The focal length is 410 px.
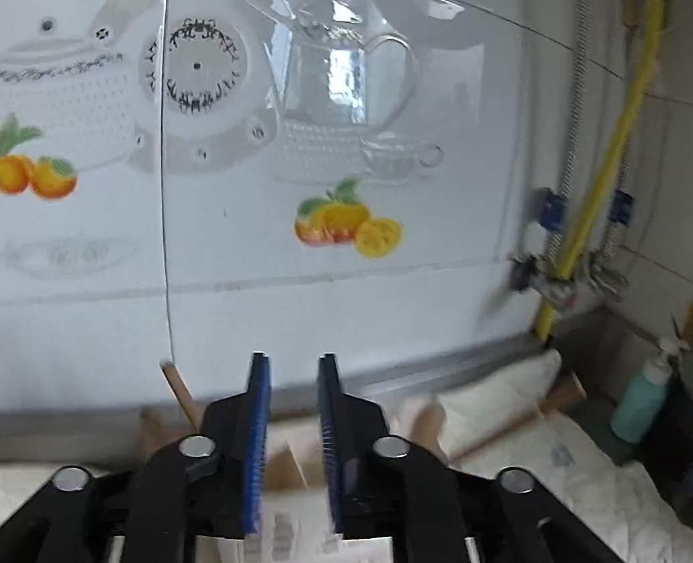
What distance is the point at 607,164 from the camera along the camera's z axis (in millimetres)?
387

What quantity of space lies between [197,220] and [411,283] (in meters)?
0.21

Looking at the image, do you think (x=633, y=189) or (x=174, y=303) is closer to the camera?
(x=174, y=303)

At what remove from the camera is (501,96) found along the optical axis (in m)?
0.35

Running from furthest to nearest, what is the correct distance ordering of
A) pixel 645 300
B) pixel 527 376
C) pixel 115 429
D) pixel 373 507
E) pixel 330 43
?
1. pixel 645 300
2. pixel 527 376
3. pixel 115 429
4. pixel 330 43
5. pixel 373 507

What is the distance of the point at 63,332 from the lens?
10.31 inches

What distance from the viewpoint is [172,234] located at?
273mm

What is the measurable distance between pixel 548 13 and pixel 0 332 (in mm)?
598

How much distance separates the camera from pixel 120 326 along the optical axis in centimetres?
28.2

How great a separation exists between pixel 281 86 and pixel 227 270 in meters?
0.14

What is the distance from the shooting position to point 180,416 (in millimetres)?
320

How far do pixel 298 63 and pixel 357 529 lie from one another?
279 mm

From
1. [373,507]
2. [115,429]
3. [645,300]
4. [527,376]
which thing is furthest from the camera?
[645,300]

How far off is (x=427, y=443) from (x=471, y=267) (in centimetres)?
18.4

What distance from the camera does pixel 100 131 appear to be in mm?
221

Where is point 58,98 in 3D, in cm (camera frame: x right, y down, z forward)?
(-18.1, -11.7, 19.8)

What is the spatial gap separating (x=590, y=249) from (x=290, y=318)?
409mm

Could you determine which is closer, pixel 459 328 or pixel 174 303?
pixel 174 303

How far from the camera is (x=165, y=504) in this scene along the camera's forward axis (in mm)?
61

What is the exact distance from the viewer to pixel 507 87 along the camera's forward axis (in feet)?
1.14

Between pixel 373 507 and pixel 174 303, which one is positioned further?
pixel 174 303

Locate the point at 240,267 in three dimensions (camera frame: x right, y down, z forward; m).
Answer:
(-0.080, -0.011, 0.307)

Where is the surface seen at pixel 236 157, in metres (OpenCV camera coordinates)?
(-0.076, -0.086, 0.271)
